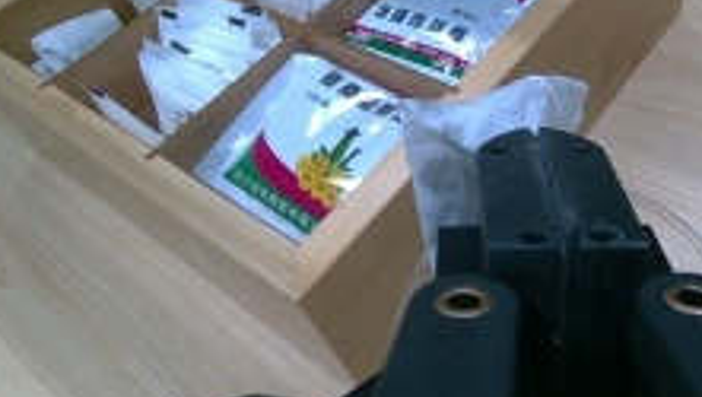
From the viewpoint of this shot, is the point at 322,290 under 5 in away? No.
Work out how far the point at 255,112 is from the camera's viewpoint. (in inches) Roughly is fine. Number only. 10
Say whether the point at 408,341 sits closer to the lens than the point at 293,138 does. Yes.
How much farther from the viewer is the point at 106,325 than the point at 455,357? (in inches) Roughly is fine. Number only. 9
